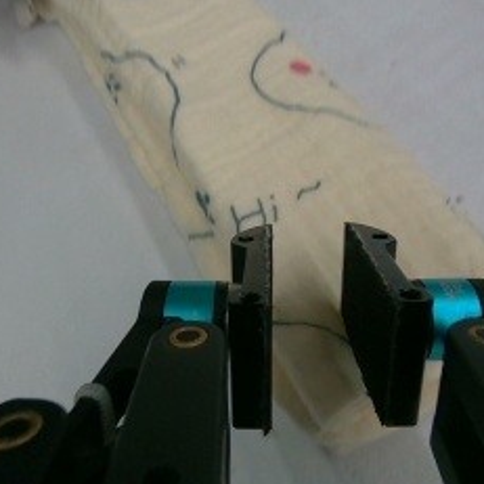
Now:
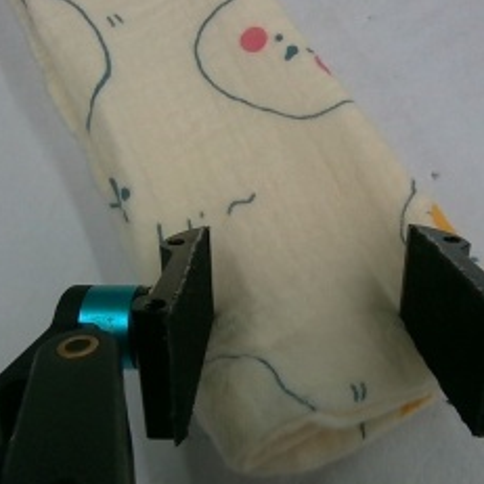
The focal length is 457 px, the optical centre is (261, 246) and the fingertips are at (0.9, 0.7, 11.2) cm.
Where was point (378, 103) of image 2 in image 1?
[404, 139]
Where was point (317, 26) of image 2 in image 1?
[347, 74]
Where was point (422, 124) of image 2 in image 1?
[446, 153]
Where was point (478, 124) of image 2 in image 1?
out of view
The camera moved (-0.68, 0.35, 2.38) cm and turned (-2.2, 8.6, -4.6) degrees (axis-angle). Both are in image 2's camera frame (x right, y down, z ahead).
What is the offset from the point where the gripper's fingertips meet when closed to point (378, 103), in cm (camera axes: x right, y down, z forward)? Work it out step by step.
In image 1: (404, 139)
Lens distortion: small
Without the rotation = (404, 139) rotated by (2.2, -8.6, 4.6) degrees = (341, 133)
Shift in x = 341 − 378 = -37 px
Pixels from centre = 341 − 261 = 80 px
Depth = (focal length × move right − pixels from centre × move ahead) / shift = (457 × (-0.68) − 80 × 2.38) / (-37) = (-310.76 − 190.4) / (-37) = -501.16 / (-37) = 13.5 cm
Right of the camera = (x − centre x) × depth / focal length = (378 − 261) × 13.5 / 457 = 3.5 cm
Down from the camera = (y − centre y) × depth / focal length = (103 − 246) × 13.5 / 457 = -4.2 cm
Offset = (right, down, depth) − fingertips = (3.5, -4.2, 13.5) − (0.9, 0.7, 11.2) = (2.6, -4.9, 2.3) cm
Is that point where the fingertips would close? no
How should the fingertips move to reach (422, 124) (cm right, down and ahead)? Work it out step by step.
In image 1: (446, 153)
Lens distortion: small
Without the rotation = (446, 153) rotated by (2.2, -8.6, 4.6) degrees = (378, 151)
Shift in x = 378 − 422 = -44 px
Pixels from centre = 378 − 261 = 117 px
Depth = (focal length × move right − pixels from centre × move ahead) / shift = (457 × (-0.68) − 117 × 2.38) / (-44) = (-310.76 − 278.46) / (-44) = -589.22 / (-44) = 13.4 cm
Right of the camera = (x − centre x) × depth / focal length = (422 − 261) × 13.4 / 457 = 4.7 cm
Down from the camera = (y − centre y) × depth / focal length = (124 − 246) × 13.4 / 457 = -3.6 cm
Offset = (right, down, depth) − fingertips = (4.7, -3.6, 13.4) − (0.9, 0.7, 11.2) = (3.8, -4.3, 2.2) cm
Is that point where the fingertips would close? no
